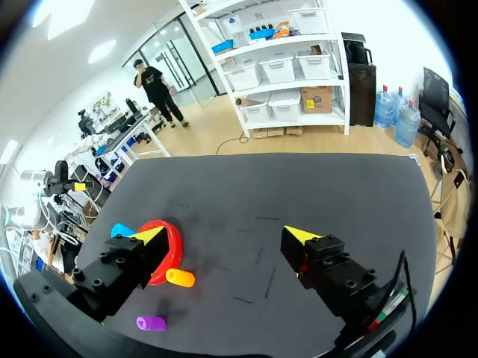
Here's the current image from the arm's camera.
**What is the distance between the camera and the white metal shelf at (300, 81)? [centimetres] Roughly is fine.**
102cm.

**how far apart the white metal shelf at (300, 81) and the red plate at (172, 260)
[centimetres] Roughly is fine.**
That's roughly 137cm.

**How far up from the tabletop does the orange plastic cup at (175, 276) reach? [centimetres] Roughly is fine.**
Its top is 5cm up.

